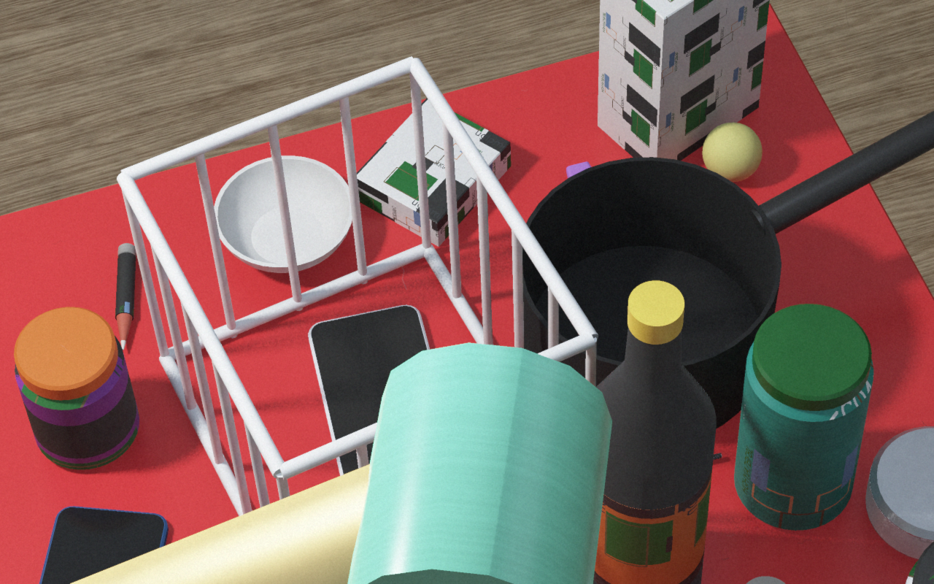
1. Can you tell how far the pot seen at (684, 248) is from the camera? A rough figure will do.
Roughly 1.7 m
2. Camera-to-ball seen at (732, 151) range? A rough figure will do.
Roughly 1.7 m
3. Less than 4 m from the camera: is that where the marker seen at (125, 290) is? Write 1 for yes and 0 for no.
1
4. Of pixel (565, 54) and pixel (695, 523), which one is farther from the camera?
Pixel (565, 54)
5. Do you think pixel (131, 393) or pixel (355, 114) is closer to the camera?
Pixel (131, 393)
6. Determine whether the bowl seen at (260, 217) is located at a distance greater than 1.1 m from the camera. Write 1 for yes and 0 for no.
1
